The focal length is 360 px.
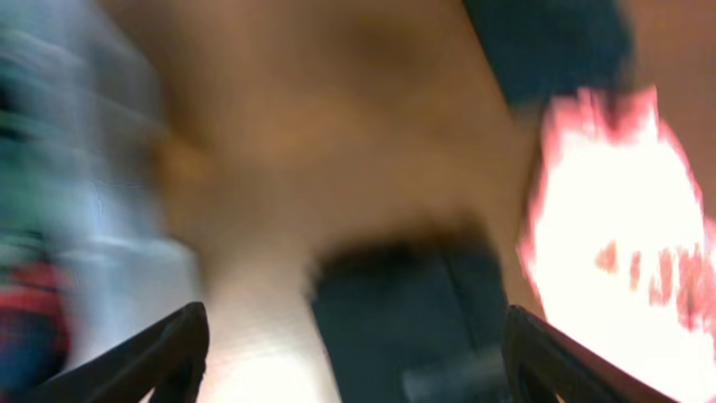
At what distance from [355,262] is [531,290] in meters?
0.148

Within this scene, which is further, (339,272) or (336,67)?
(336,67)

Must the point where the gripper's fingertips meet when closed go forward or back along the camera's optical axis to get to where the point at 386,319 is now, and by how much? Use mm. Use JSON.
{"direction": "forward", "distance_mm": 163}

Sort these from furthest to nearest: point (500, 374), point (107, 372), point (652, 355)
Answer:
point (652, 355) → point (500, 374) → point (107, 372)

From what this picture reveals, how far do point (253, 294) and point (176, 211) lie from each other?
0.092 metres

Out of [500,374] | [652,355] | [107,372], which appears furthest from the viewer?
[652,355]

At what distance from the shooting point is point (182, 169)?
0.294 meters

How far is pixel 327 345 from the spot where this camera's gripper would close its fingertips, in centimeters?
18.8

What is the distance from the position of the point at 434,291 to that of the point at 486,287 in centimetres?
4.0

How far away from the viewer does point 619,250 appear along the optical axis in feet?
0.891

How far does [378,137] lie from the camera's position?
0.300 metres

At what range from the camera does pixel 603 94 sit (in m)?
0.301

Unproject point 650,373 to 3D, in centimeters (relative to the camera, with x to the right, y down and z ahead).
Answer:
(24.1, 14.1, 29.3)

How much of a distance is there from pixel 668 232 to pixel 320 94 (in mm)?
292

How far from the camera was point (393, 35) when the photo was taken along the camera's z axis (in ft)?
0.996

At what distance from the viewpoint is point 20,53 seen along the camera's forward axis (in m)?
0.268

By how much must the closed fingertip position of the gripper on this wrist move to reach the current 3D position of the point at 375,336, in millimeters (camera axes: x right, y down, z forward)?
(15, 63, 165)

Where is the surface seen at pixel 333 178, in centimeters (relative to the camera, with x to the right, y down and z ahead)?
(-1.7, -1.8, 29.8)

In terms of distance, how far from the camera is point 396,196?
0.982ft

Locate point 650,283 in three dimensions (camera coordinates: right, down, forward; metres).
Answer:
(0.230, 0.065, 0.279)

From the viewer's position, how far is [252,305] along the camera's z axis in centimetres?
29.3

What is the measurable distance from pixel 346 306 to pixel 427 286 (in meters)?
0.060

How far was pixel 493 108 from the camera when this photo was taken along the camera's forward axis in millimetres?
304

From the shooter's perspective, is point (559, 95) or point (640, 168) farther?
point (559, 95)

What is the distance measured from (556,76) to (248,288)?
298 mm

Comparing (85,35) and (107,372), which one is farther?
(85,35)

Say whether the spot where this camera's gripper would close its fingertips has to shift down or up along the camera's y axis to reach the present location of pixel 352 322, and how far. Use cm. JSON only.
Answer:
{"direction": "down", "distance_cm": 5.4}
